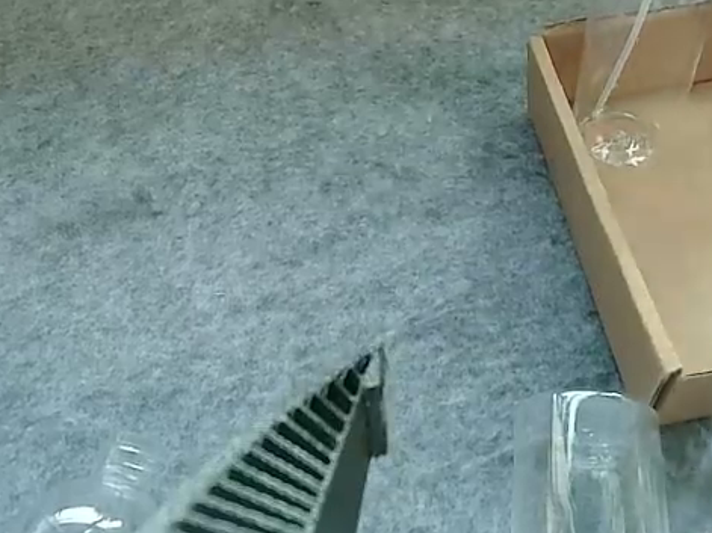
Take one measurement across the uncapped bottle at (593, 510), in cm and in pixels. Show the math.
Physical size ≈ 4.6 cm
Endpoints: (511, 510), (667, 510)
Apparent size = 667 - 511 = 156 px
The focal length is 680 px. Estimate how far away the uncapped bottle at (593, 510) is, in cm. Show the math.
Distance from the camera = focal length · physical size / apparent size = 680 · 4.6 / 156 = 20.1 cm
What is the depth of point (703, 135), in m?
0.284
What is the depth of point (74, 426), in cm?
23.3
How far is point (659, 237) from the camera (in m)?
0.258
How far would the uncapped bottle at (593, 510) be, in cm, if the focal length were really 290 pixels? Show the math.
Distance from the camera = focal length · physical size / apparent size = 290 · 4.6 / 156 = 8.6 cm
